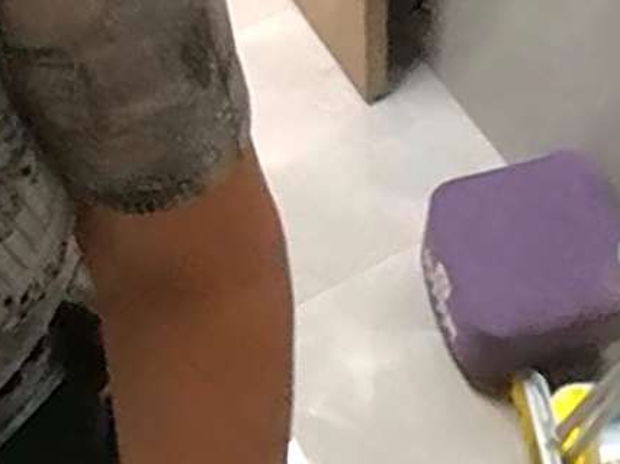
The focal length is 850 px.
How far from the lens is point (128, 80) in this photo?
0.841ft

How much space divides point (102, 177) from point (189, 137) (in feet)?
0.103

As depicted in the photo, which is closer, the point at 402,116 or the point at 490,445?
the point at 490,445

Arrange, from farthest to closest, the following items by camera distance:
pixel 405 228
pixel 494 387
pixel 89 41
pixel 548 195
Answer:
pixel 405 228 > pixel 494 387 > pixel 548 195 > pixel 89 41

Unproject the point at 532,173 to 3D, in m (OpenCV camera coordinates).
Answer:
(0.324, -0.086, 1.220)

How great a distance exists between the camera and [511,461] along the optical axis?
1302 millimetres

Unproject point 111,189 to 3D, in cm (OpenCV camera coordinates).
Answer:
(-6.6, -1.4, 28.6)

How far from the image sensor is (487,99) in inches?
60.84

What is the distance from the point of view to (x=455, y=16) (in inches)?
58.32

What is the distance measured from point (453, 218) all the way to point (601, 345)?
0.302 metres

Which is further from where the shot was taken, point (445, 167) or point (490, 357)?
point (445, 167)

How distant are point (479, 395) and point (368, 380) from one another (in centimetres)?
19.4

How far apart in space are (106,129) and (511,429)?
117.2 centimetres

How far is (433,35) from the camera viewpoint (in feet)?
5.268

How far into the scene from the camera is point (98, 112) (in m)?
0.257

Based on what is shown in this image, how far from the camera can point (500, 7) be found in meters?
1.338

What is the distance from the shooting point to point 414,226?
1.525m

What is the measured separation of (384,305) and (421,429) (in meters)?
0.221

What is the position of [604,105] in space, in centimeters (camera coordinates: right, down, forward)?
(44.2, -19.1, 125.0)

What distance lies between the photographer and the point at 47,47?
0.240 metres

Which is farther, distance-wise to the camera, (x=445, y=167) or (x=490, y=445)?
(x=445, y=167)

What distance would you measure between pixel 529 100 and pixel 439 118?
0.773ft

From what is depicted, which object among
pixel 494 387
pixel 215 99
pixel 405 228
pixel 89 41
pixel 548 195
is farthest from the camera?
pixel 405 228
